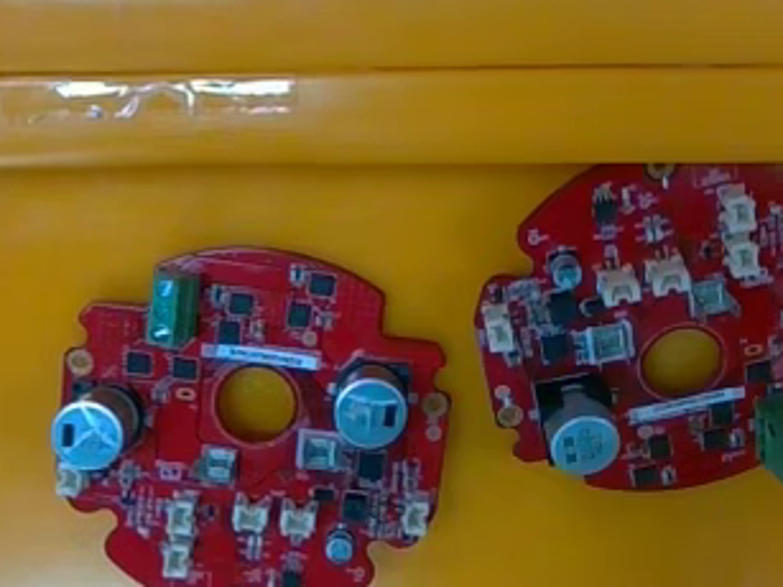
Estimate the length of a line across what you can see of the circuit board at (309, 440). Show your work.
Actual size ≈ 8.8 cm
Edge pixels: (62, 405), (443, 460)
Size in pixels = √((443 - 62)² + (460 - 405)²) = 385 px
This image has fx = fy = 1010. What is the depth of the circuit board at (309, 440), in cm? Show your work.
Distance = focal length × actual size / size in pixels = 1010 × 8.8 / 385 = 23.1 cm
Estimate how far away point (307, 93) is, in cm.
15.9
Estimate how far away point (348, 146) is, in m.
0.162
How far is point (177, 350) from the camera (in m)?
0.234
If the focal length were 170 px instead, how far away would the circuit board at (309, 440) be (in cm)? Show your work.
Distance = focal length × actual size / size in pixels = 170 × 8.8 / 385 = 3.9 cm
